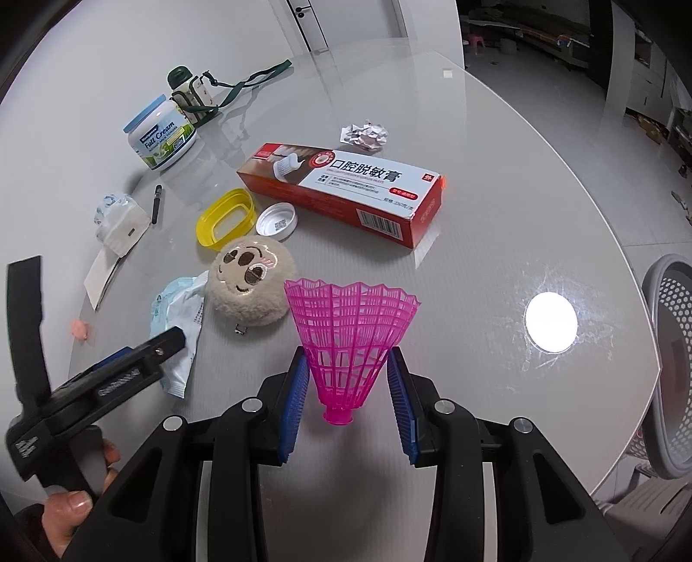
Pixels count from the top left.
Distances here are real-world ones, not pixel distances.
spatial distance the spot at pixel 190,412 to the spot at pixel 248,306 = 0.120 m.
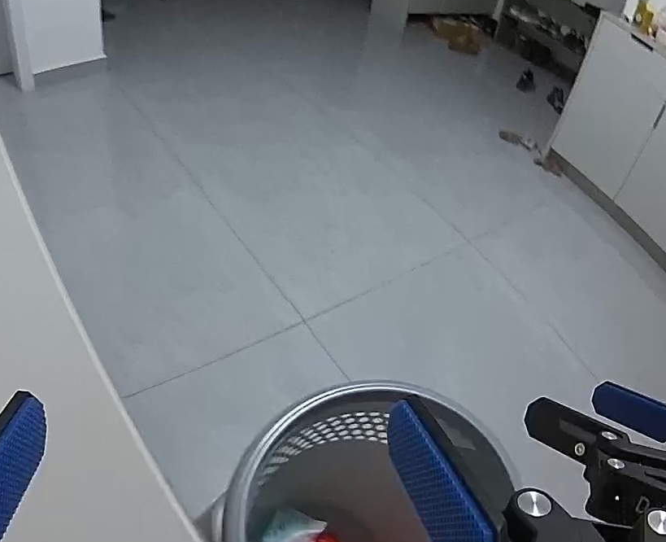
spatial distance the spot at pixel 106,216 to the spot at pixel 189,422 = 0.765 m.
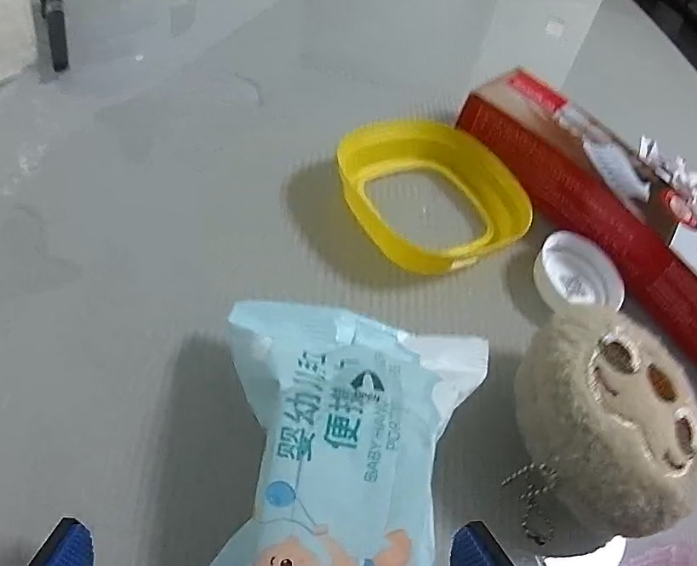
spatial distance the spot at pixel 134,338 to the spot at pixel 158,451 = 0.039 m.
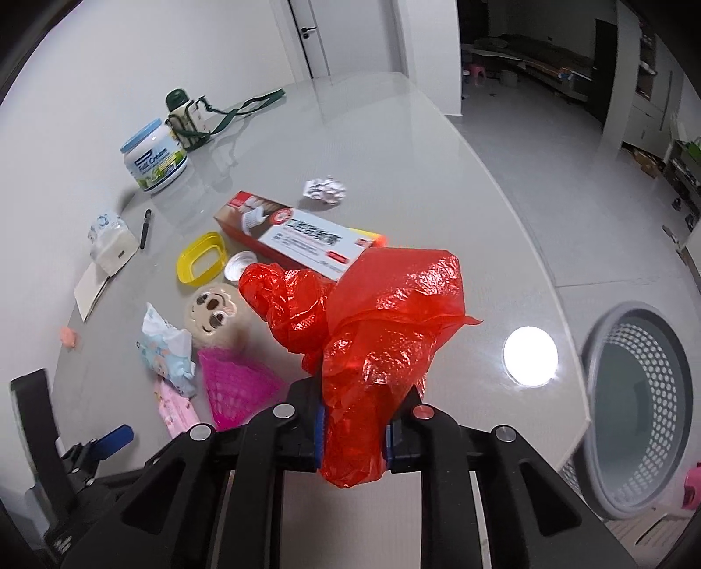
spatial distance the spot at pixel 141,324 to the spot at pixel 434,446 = 0.375 m.
